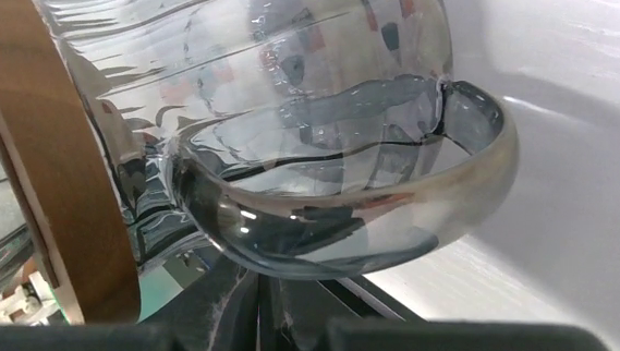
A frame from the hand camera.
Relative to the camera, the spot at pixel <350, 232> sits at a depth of 82 mm.
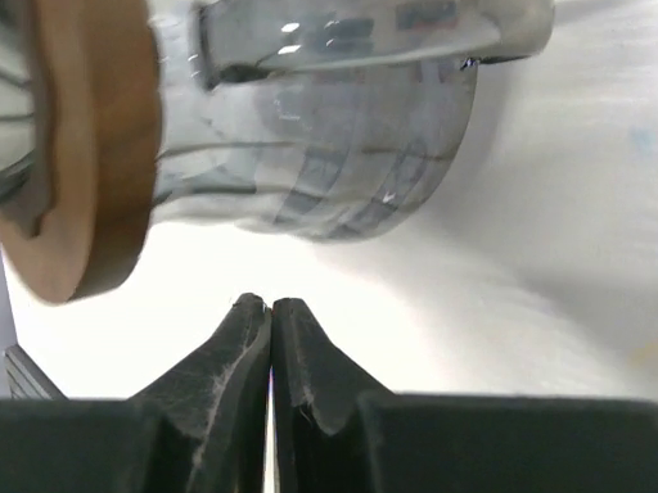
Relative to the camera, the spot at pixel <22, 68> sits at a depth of 100 mm.
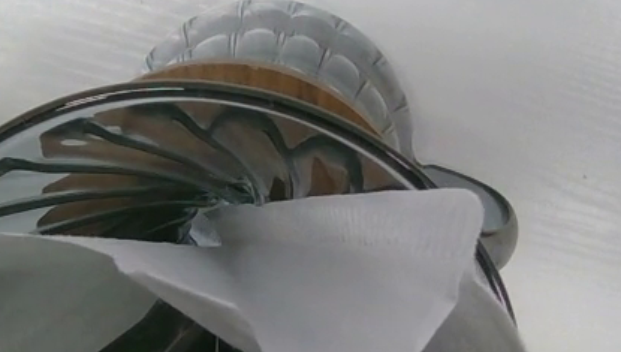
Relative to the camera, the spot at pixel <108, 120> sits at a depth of 112 mm.
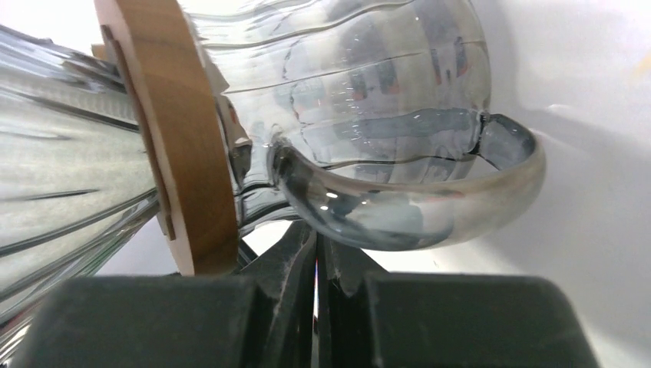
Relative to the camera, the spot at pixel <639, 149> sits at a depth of 88 mm.
